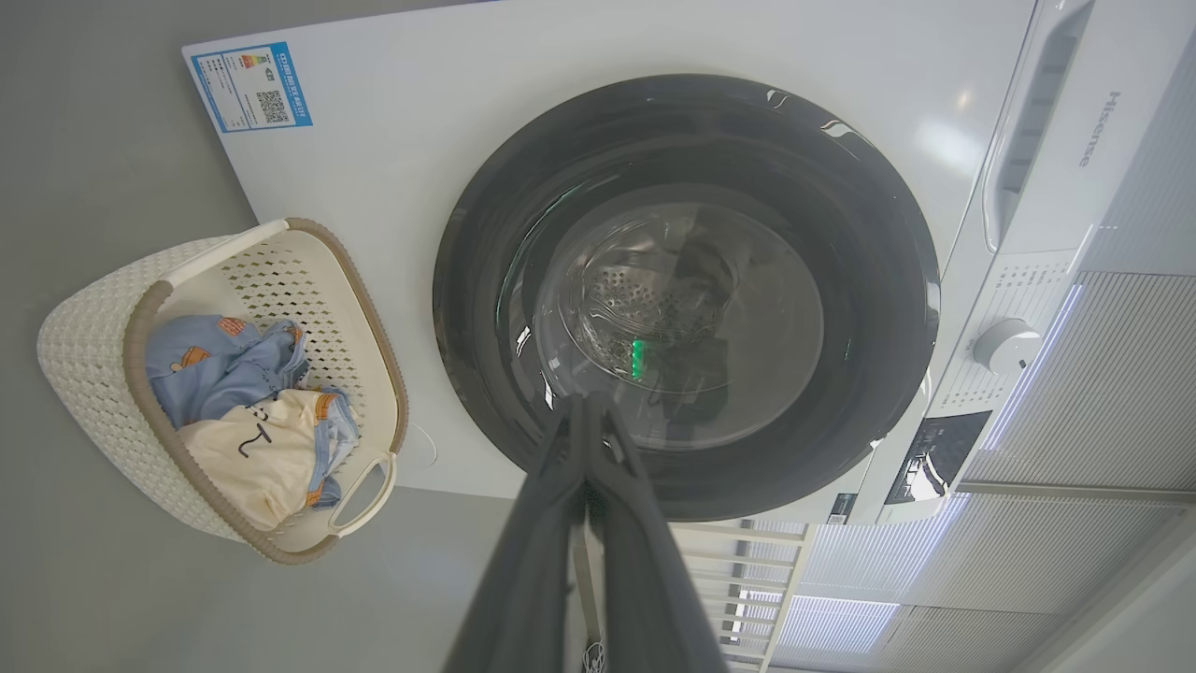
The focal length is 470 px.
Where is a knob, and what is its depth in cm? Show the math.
Location: (1004, 343)
Edges: (987, 367), (1029, 324)
Apparent size = √((1029 − 987)² + (367 − 324)²) = 60 px
Actual size ≈ 5.1 cm
Depth = focal length × actual size / apparent size = 470 × 5.1 / 60 = 40.0 cm
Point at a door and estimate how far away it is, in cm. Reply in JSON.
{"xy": [869, 281], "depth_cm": 39.0}
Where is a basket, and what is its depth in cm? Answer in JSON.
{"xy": [92, 327], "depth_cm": 28.8}
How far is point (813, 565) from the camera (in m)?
1.897
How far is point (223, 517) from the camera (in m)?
0.333
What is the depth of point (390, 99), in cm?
37.3
